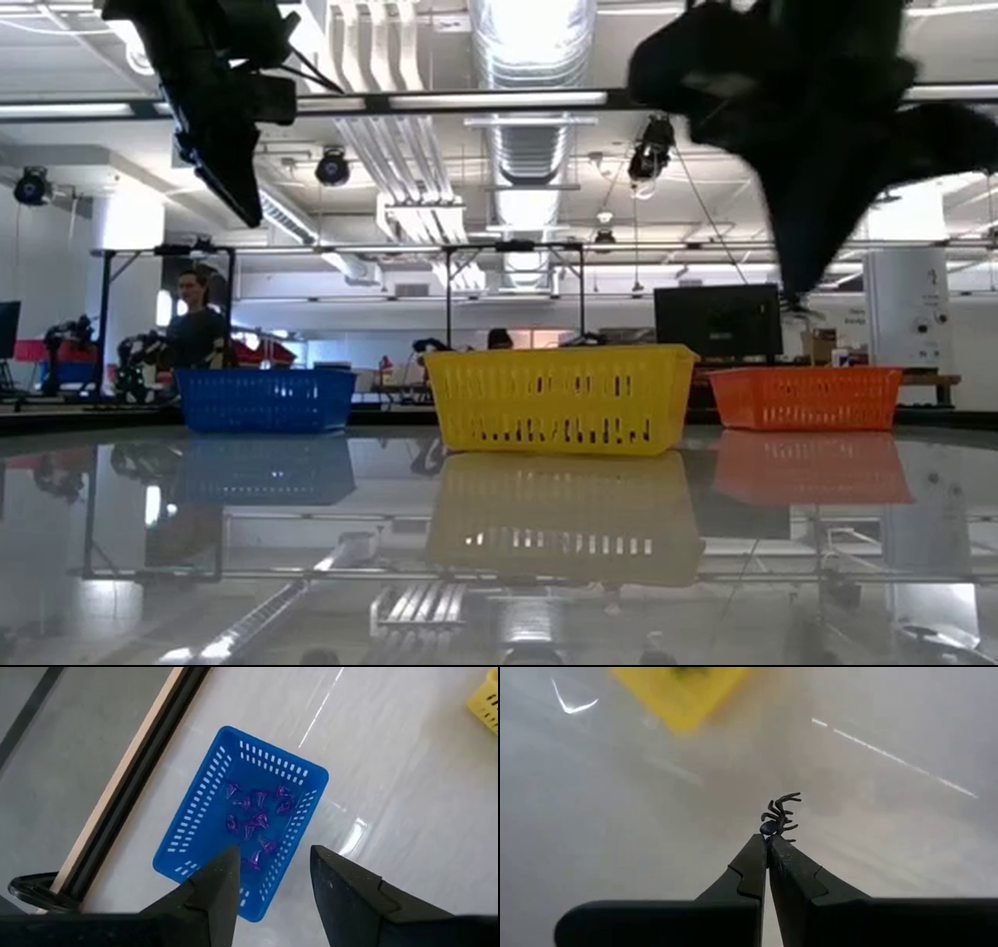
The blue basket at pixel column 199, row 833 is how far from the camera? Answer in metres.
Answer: 0.306 m
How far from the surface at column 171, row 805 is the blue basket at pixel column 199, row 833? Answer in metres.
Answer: 0.050 m
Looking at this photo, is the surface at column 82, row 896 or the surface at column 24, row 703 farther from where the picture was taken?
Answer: the surface at column 24, row 703
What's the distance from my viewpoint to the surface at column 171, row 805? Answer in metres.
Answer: 0.321 m
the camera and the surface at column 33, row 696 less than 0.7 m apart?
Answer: no
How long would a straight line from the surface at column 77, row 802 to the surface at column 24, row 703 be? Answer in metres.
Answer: 0.578 m
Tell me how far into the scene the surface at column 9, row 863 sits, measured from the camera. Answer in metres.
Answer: 1.225 m
